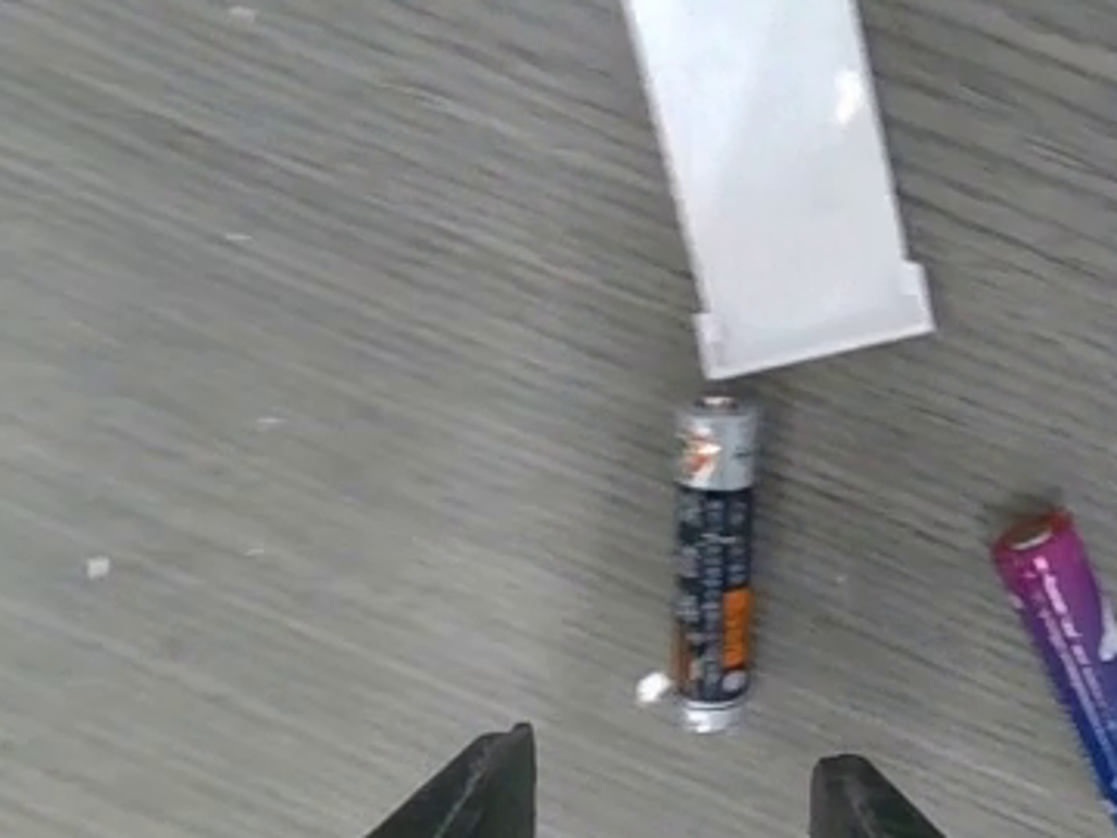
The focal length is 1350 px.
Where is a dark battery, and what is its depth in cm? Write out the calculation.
Pixel: (712, 560)
Endpoints: (707, 709), (721, 396)
Span in pixels = √((721 − 707)² + (709 − 396)²) = 313 px
Actual span ≈ 4.0 cm
Distance from the camera = focal length × actual span / span in pixels = 1350 × 4.0 / 313 = 17.3 cm
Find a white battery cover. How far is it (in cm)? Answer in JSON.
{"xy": [767, 107], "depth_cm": 14.9}
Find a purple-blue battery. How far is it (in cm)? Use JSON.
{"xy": [1090, 675], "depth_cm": 16.1}
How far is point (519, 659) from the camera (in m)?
0.184
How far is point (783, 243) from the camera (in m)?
0.155
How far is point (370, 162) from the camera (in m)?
0.160
